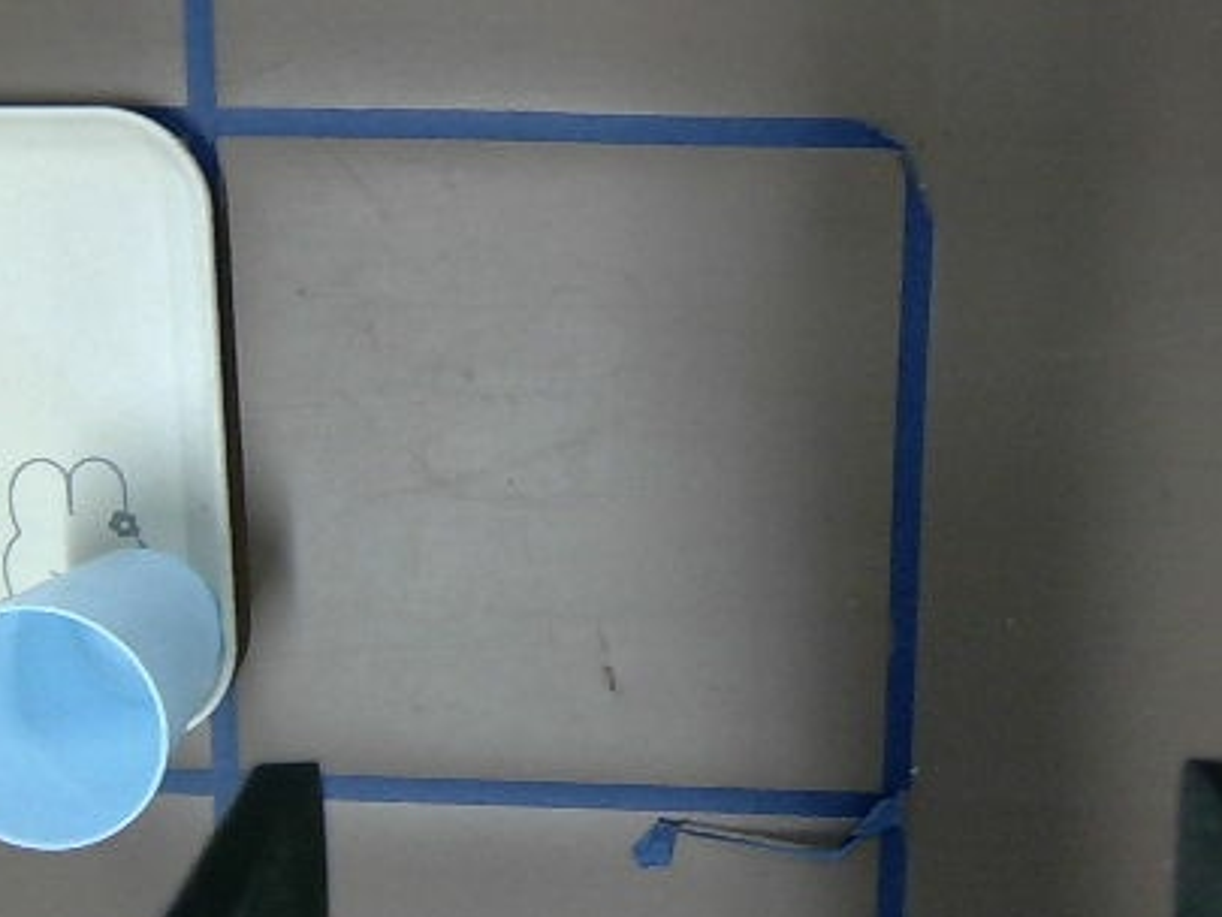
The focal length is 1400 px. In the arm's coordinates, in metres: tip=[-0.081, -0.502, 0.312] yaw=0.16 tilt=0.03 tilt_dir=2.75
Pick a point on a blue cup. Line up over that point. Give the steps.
Blue cup: pixel (55, 701)
Spot straight below the gripper: (723, 363)
Error right in the image ≈ -0.226 m
Error up in the image ≈ -0.108 m
Image right, in the arm's axes = (cos(yaw), sin(yaw)) = (cos(0.16), sin(0.16)) = (0.987, 0.159)
Image up, in the arm's axes = (-sin(yaw), cos(yaw)) = (-0.159, 0.987)
Move = error right × image right + error up × image up = -0.226 × (0.987, 0.159) + (-0.108) × (-0.159, 0.987) = (-0.206, -0.143) m
New position = tip + move = (-0.081, -0.502) + (-0.206, -0.143) = (-0.287, -0.645) m
Distance to move = √((-0.206)² + (-0.143)²) = 0.251 m
Lined up before the move (within 0.02 m)? 0.251 ≥ 0.02, so no
